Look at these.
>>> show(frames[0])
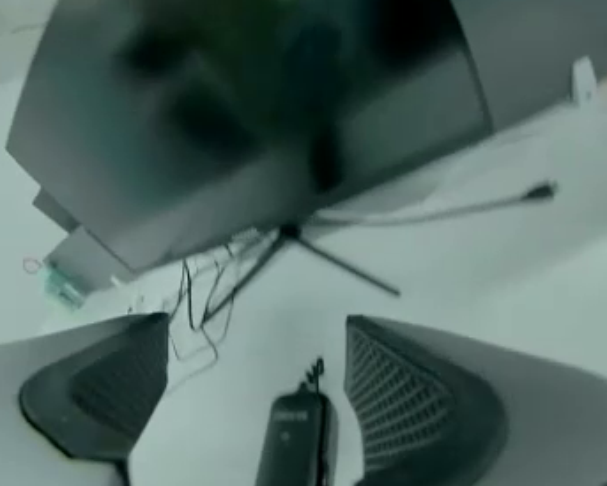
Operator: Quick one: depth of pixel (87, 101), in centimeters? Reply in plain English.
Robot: Depth: 21.4 cm.
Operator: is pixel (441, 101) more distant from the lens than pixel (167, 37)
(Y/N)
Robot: Y.
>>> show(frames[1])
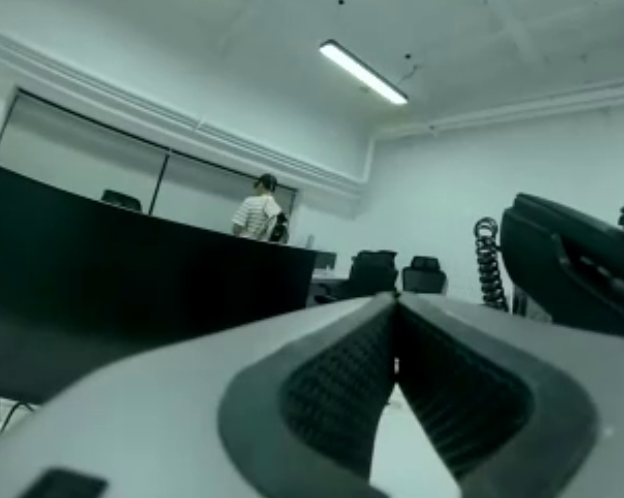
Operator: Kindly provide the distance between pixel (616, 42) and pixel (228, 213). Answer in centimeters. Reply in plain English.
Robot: Approximately 478.0 cm.
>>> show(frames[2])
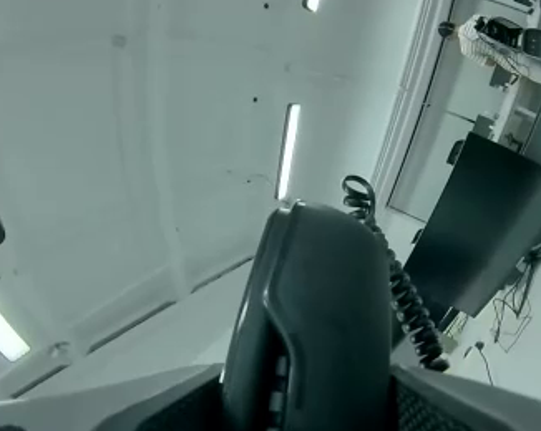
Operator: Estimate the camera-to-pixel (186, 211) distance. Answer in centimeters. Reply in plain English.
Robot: Looks like 292.9 cm.
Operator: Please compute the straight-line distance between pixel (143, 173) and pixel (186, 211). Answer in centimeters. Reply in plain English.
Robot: Just about 72.7 cm.
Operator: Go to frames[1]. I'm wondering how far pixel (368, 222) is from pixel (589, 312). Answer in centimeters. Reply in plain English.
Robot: I get 449.0 cm.
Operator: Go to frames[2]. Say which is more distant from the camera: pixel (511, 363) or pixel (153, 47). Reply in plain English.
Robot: It would be pixel (153, 47).
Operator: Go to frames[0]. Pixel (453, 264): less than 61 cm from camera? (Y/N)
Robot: Y.
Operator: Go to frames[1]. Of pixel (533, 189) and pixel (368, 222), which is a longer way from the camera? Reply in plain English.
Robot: Pixel (368, 222) is deeper.
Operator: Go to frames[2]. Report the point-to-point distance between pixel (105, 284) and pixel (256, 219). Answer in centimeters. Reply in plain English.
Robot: Looks like 233.2 cm.
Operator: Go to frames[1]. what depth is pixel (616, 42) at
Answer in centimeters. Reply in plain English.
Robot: Somewhere near 160.2 cm.
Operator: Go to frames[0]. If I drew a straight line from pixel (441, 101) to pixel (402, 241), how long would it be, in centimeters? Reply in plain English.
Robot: About 18.4 cm apart.
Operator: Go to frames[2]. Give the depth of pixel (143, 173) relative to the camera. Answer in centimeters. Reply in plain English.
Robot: Approximately 235.0 cm.
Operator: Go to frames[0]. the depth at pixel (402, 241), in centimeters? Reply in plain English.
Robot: I'd say 35.1 cm.
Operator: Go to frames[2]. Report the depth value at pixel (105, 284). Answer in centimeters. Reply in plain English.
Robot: Roughly 241.6 cm from the viewpoint.
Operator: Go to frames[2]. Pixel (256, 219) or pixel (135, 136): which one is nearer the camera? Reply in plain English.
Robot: Should be pixel (135, 136).
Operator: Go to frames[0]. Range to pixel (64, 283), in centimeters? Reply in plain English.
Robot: Roughly 84.2 cm.
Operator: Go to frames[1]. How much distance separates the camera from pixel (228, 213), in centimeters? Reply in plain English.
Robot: About 395.7 cm from the camera.
